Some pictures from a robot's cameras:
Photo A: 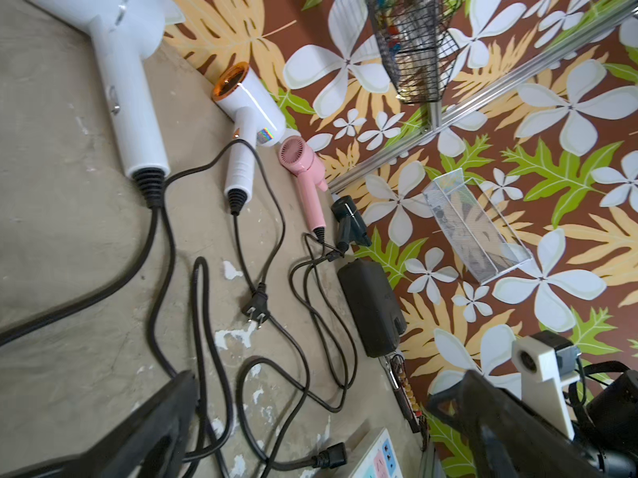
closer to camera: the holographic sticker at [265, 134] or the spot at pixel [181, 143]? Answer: The spot at pixel [181, 143]
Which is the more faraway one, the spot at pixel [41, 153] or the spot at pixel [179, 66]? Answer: The spot at pixel [179, 66]
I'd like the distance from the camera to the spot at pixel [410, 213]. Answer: 83.4 centimeters
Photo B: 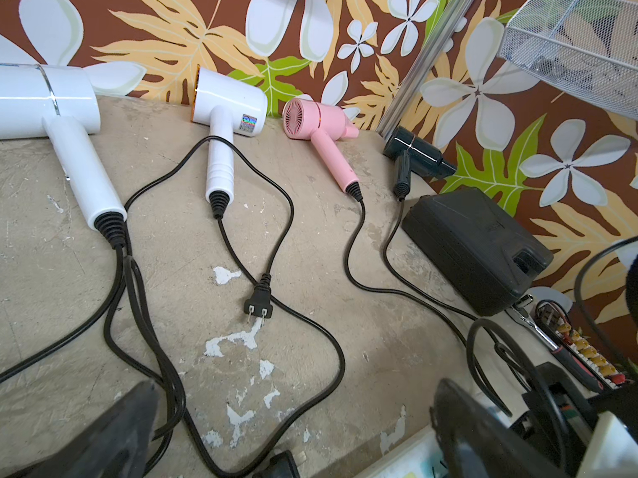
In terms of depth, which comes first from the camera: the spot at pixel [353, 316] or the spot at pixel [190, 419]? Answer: The spot at pixel [190, 419]
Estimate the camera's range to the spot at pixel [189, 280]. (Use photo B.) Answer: 26.7 centimeters
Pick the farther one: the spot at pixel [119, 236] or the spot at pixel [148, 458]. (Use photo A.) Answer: The spot at pixel [119, 236]
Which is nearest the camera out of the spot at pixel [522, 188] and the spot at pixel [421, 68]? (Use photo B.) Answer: The spot at pixel [522, 188]
